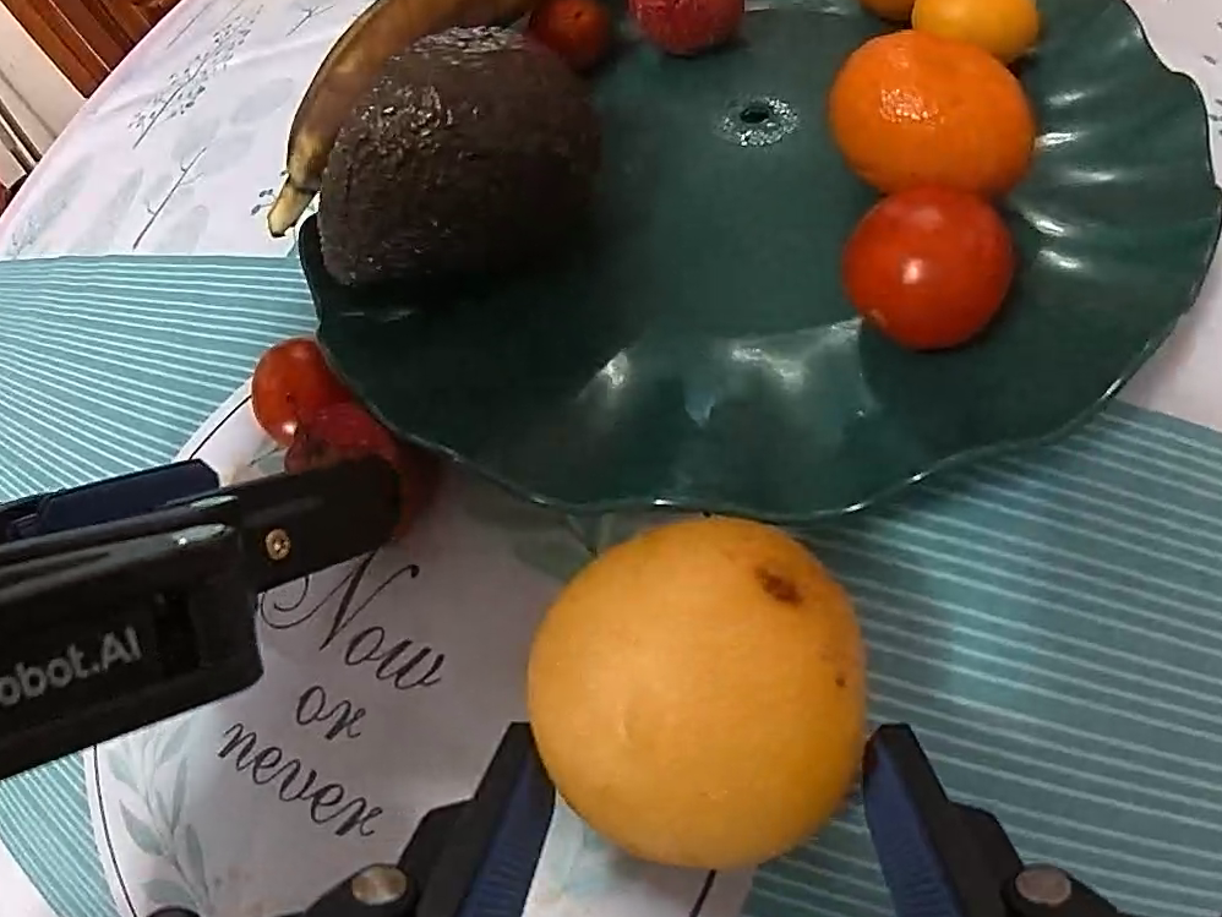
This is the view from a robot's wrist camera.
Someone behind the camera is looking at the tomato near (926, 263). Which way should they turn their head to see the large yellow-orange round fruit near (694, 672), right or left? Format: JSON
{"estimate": "left"}
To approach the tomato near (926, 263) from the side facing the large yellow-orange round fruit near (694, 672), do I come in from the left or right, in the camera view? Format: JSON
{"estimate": "left"}
